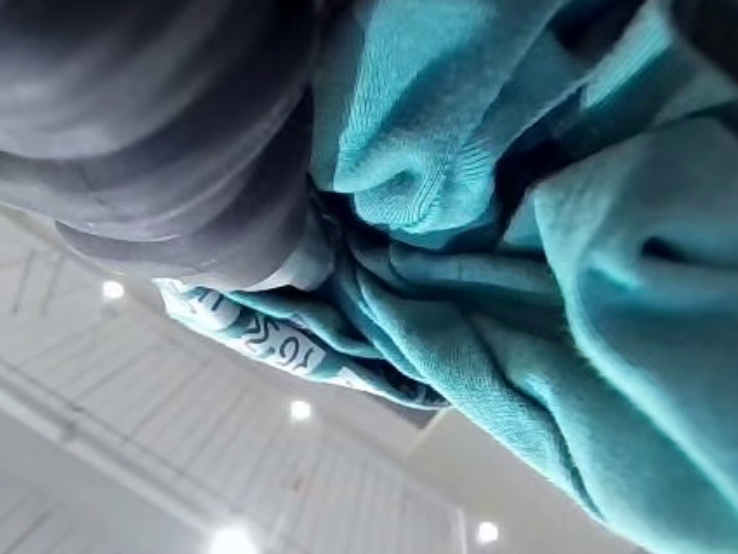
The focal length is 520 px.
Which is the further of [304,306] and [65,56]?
[304,306]

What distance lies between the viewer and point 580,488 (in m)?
0.08

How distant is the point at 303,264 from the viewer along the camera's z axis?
88 mm

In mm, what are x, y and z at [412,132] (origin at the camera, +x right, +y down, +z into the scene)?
(5, -18, 69)

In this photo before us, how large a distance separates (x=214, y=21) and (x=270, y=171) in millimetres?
21

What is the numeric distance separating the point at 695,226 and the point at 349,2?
0.133ft

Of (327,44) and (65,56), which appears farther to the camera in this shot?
(327,44)

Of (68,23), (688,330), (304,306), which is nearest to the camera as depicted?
(68,23)

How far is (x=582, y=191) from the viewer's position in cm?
6.3

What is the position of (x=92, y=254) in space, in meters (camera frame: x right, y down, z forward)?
(-0.043, -0.004, 0.078)

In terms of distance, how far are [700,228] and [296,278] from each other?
56 mm

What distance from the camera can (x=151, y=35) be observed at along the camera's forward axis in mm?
43

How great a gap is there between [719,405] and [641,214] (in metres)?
0.04

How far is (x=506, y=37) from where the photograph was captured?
0.06 meters

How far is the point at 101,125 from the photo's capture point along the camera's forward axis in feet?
0.15

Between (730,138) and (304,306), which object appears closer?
(730,138)

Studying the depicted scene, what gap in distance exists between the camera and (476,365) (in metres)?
0.08

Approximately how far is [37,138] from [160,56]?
14mm

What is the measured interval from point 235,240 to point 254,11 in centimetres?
2.8

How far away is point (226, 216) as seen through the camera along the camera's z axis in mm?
65

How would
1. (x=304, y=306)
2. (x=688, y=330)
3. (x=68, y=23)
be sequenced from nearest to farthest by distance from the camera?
1. (x=68, y=23)
2. (x=688, y=330)
3. (x=304, y=306)

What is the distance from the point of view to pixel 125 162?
0.167ft

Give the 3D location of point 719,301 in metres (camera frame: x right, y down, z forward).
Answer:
(0.034, 0.003, 0.058)
